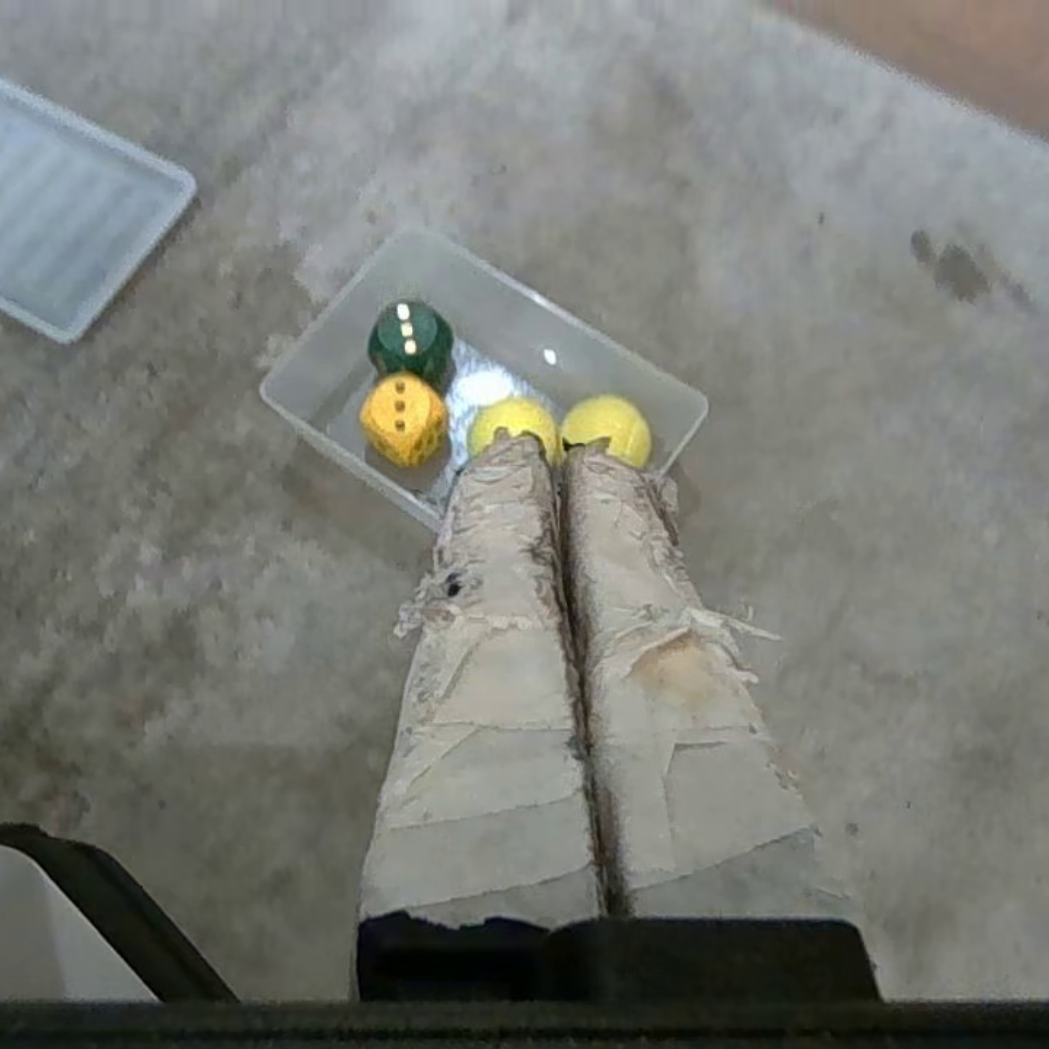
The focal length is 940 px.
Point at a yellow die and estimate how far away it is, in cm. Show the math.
Position in the image: (401, 413)
Edges: (372, 389), (434, 450)
Size in pixels = √((434 - 372)² + (450 - 389)²) = 87 px
Real size ≈ 6.2 cm
Distance = focal length × real size / size in pixels = 940 × 6.2 / 87 = 67.0 cm
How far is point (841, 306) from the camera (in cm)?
73.9
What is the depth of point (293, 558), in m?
0.695
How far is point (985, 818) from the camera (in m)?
0.618
